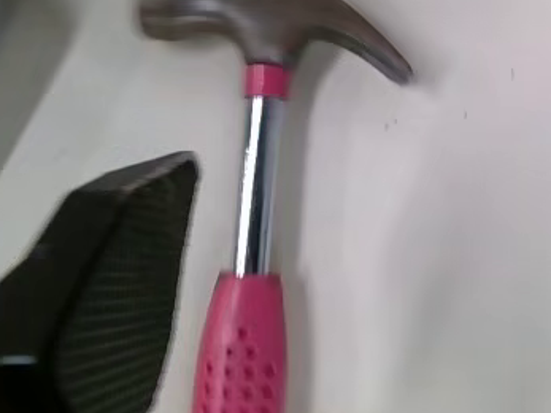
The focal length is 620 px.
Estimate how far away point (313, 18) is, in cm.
15.9
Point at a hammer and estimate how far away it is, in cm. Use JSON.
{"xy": [272, 15], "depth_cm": 15.8}
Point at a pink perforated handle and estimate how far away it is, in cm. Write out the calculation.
Position in the image: (240, 358)
Opposite edges: (195, 384), (285, 391)
Apparent span = √((285 - 195)² + (391 - 384)²) = 90 px
Real span ≈ 2.2 cm
Distance from the camera = focal length · real span / apparent span = 620 · 2.2 / 90 = 15.2 cm
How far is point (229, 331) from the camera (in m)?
0.15
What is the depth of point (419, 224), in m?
0.16
